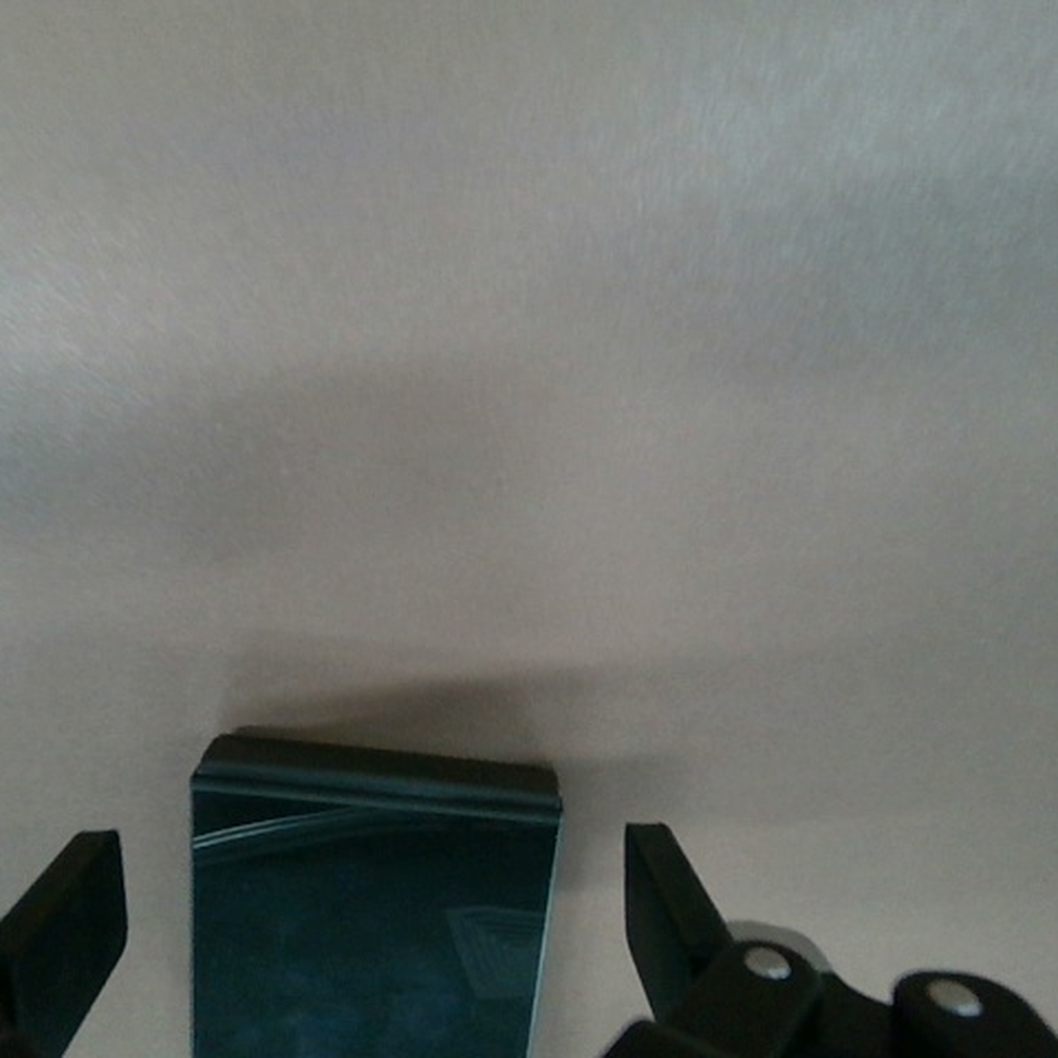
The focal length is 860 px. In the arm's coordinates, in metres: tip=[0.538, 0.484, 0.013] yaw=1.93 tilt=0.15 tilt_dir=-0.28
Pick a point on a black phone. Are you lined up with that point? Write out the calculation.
Black phone: at (378, 915)
Spot straight below the gripper: (374, 842)
Gap right in the picture ≈ 0.001 m
Gap up in the picture ≈ -0.011 m
Picture right, in the arm's axes = (cos(yaw), sin(yaw)) = (cos(1.93), sin(1.93)) = (-0.352, 0.936)
Picture up, in the arm's axes = (-sin(yaw), cos(yaw)) = (-0.936, -0.352)
Move = gap right × picture right + gap up × picture up = 0.001 × (-0.352, 0.936) + (-0.011) × (-0.936, -0.352) = (0.010, 0.005) m
New position = tip + move = (0.538, 0.484) + (0.010, 0.005) = (0.548, 0.489) m
Length of the move = √(0.010² + 0.005²) = 0.011 m
Lined up (within 0.02 m)? 0.011 < 0.02, so yes
